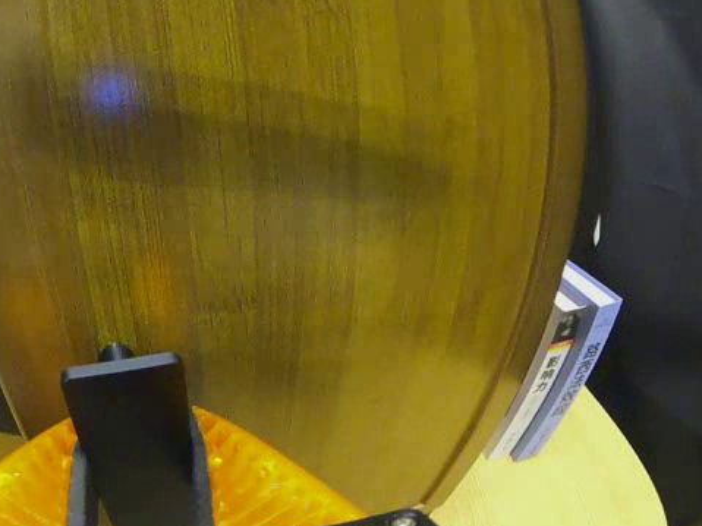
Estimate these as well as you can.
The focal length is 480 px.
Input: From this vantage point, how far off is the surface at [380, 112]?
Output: 7.1 inches.
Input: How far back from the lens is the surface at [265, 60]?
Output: 5.9 inches.
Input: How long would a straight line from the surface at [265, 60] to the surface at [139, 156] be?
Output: 2.4 inches.
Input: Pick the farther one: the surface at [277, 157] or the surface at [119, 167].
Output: The surface at [277, 157].
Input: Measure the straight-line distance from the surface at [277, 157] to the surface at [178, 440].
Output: 4.6 inches.
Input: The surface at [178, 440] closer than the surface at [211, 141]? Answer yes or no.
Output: Yes.
